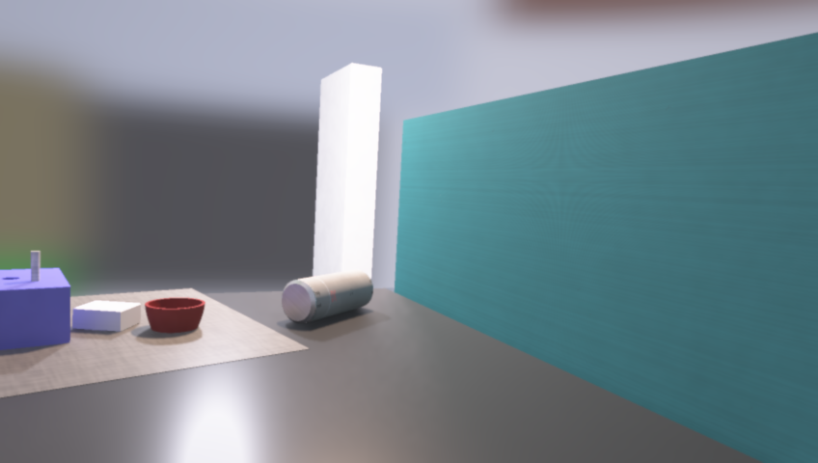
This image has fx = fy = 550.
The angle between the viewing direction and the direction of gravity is 86 degrees.
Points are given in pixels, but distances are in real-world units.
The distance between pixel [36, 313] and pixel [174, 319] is 123 mm.
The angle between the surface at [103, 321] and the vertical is 0 degrees.
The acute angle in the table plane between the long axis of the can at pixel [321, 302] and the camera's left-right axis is 61 degrees.
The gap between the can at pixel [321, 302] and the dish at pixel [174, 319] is 88 mm.
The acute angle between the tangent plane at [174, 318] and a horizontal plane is 77 degrees.
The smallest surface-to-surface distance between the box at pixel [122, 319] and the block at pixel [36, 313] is 7 mm.
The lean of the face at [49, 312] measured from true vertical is 0 degrees.
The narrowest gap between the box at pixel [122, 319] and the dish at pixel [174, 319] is 14 mm.
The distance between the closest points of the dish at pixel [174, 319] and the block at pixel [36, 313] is 71 mm.
